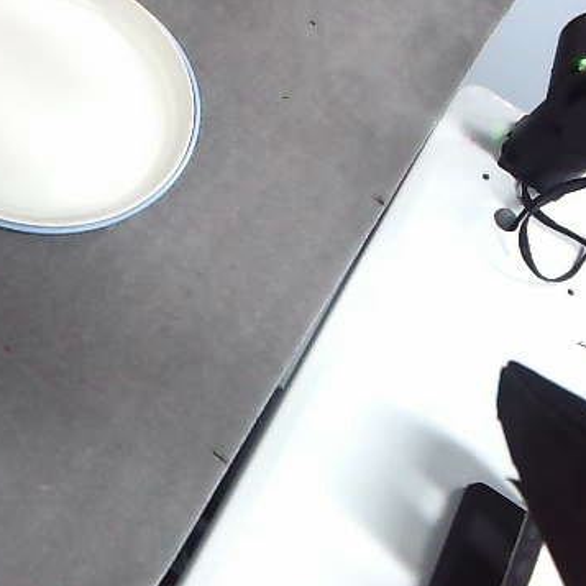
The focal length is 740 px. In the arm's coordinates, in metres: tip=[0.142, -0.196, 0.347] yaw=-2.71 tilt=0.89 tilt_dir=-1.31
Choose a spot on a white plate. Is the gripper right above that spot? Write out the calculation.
White plate: pixel (36, 96)
Going straight down, the gripper lands at: (112, 557)
Error right in the image ≈ -0.072 m
Error up in the image ≈ 0.285 m
Image right, in the arm's axes = (cos(yaw), sin(yaw)) = (cos(-2.71), sin(-2.71)) = (-0.908, -0.418)
Image up, in the arm's axes = (-sin(yaw), cos(yaw)) = (0.418, -0.908)
Move = error right × image right + error up × image up = -0.072 × (-0.908, -0.418) + 0.285 × (0.418, -0.908) = (0.185, -0.229) m
New position = tip + move = (0.142, -0.196) + (0.185, -0.229) = (0.327, -0.425) m
Length of the move = √(0.185² + (-0.229)²) = 0.294 m
Lined up (within 0.02 m)? 0.294 ≥ 0.02, so no
